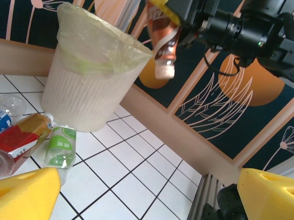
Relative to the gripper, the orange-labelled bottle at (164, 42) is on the right.
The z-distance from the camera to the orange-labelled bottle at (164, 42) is 11 inches.
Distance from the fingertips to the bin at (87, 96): 16 inches.
